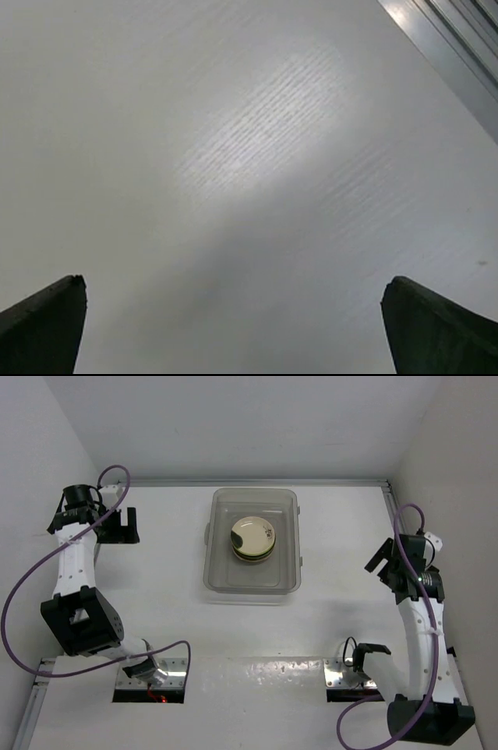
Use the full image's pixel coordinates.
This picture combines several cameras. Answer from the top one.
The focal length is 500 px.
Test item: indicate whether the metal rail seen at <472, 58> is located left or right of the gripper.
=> right
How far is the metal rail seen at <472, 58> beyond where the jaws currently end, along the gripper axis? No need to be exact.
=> approximately 213 mm
